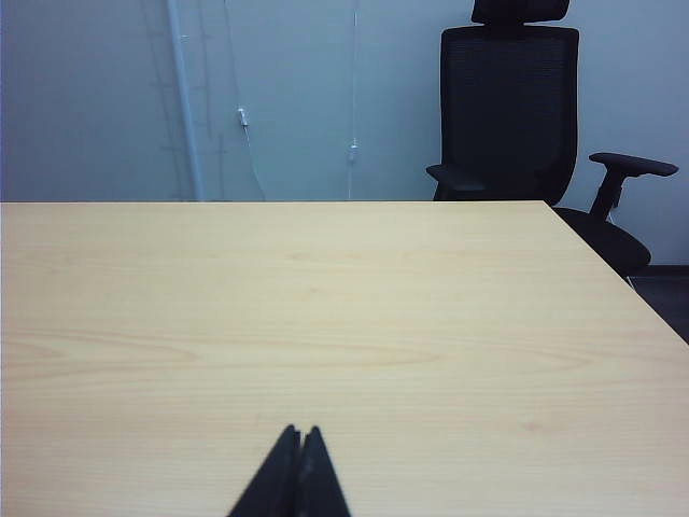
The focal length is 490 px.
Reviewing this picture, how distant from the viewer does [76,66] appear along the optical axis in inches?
70.80

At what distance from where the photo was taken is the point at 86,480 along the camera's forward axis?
288 millimetres

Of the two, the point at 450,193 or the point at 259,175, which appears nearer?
the point at 450,193

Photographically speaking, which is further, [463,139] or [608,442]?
[463,139]

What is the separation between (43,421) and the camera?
331 mm

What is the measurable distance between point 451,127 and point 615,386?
1.209 metres

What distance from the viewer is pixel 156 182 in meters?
1.987

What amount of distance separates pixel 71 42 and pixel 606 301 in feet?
6.476

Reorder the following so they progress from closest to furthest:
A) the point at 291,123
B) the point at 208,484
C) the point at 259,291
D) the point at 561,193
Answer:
1. the point at 208,484
2. the point at 259,291
3. the point at 561,193
4. the point at 291,123

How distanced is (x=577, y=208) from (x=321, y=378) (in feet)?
6.125

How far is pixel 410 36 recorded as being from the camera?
1749 millimetres

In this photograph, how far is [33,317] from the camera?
44.8 cm

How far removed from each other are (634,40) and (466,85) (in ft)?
2.377

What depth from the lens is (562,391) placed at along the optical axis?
35.4 cm

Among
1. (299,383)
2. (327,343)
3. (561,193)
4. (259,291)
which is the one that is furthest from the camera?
(561,193)

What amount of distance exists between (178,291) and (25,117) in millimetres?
1837

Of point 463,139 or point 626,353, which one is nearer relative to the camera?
point 626,353

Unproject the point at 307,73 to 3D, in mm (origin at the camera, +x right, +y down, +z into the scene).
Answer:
(-159, -673, 1804)

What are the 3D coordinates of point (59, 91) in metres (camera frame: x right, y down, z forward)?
(-1.086, -0.619, 1.834)

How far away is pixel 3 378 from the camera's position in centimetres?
37.1

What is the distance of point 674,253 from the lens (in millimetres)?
2074

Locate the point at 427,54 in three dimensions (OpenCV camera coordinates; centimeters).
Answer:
(27.9, -73.1, 177.3)

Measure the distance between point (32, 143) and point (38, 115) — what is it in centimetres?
11.7
